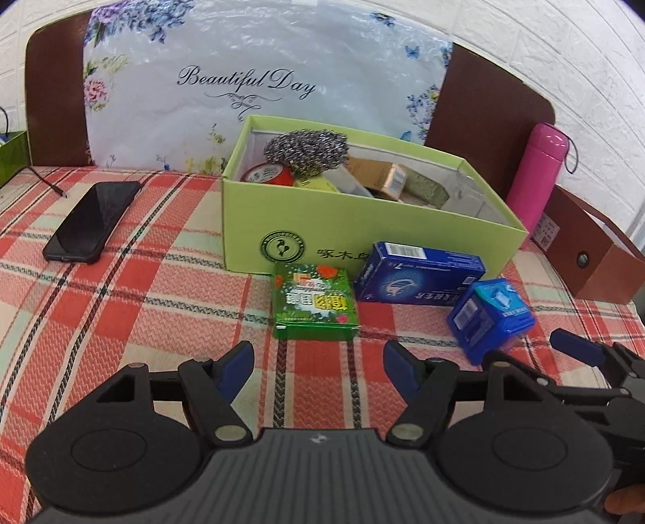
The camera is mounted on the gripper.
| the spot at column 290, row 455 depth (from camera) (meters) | 0.053 |
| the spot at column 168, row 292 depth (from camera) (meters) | 0.217 |
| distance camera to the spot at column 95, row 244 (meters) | 0.222 |
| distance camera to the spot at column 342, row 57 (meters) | 0.284 |
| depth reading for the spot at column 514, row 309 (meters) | 0.212 |
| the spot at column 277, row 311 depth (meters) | 0.204 |
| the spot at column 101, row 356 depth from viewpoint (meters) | 0.163 |
